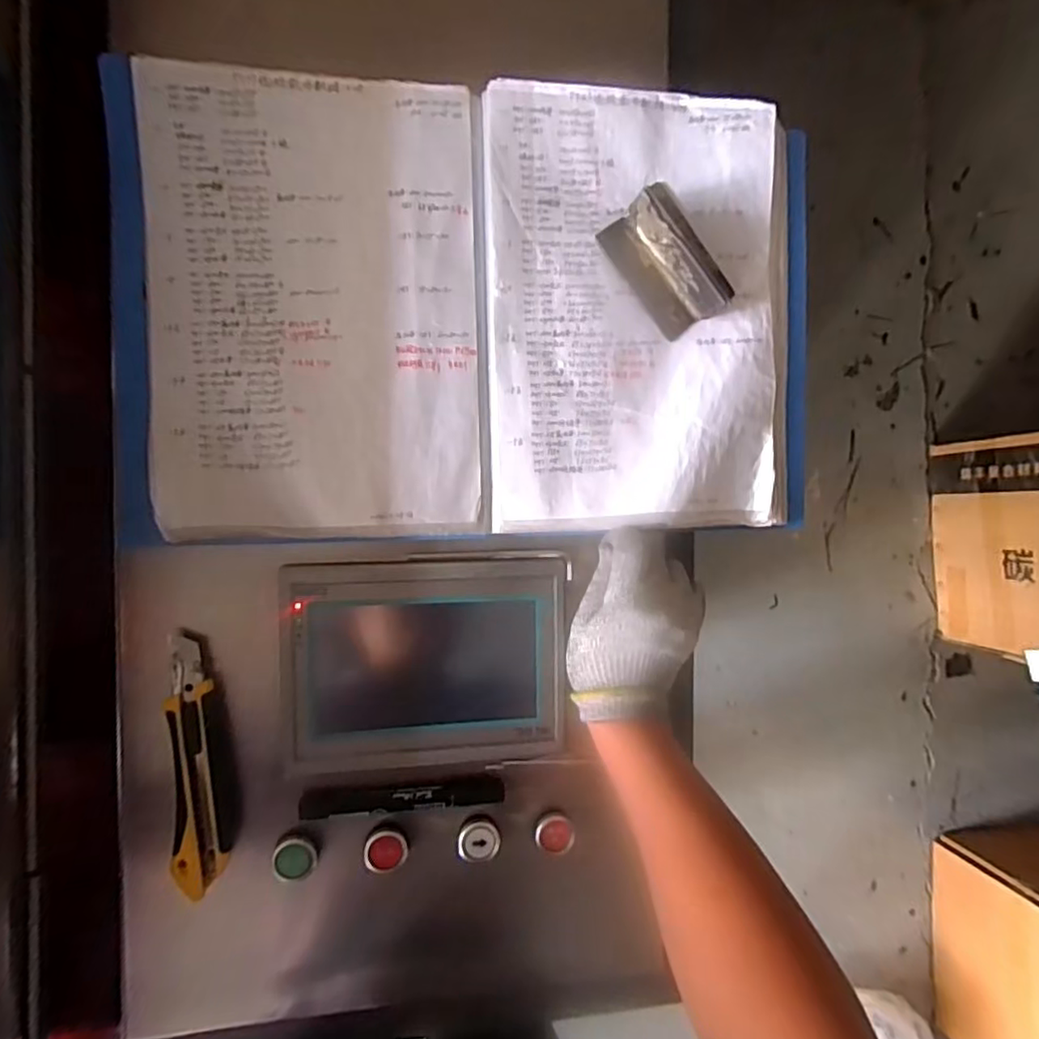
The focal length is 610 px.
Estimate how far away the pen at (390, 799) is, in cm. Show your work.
Edge pixels: (298, 805), (504, 787)
True span across the line of sight ≈ 14.2 cm
Apparent span = √((504 − 298)² + (805 − 787)²) = 207 px
Depth = focal length × true span / apparent span = 610 × 14.2 / 207 = 41.8 cm
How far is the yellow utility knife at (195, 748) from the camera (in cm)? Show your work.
Edge pixels: (190, 630), (200, 899)
True span across the line of sight ≈ 17.1 cm
Apparent span = √((200 − 190)² + (899 − 630)²) = 269 px
Depth = focal length × true span / apparent span = 610 × 17.1 / 269 = 38.8 cm
